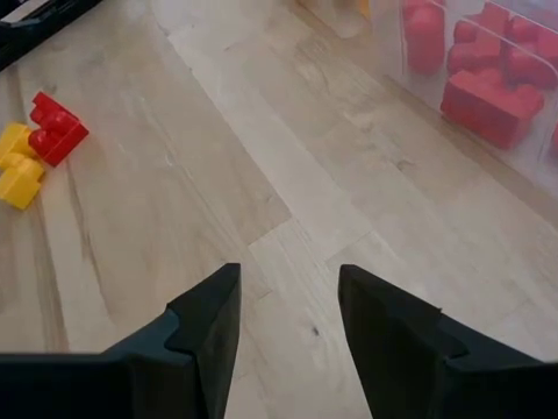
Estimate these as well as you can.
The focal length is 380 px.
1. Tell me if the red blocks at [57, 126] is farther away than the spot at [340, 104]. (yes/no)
Yes
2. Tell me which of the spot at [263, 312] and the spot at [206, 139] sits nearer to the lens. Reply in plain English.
The spot at [263, 312].
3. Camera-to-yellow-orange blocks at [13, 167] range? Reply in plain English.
It's roughly 42.7 cm from the lens.
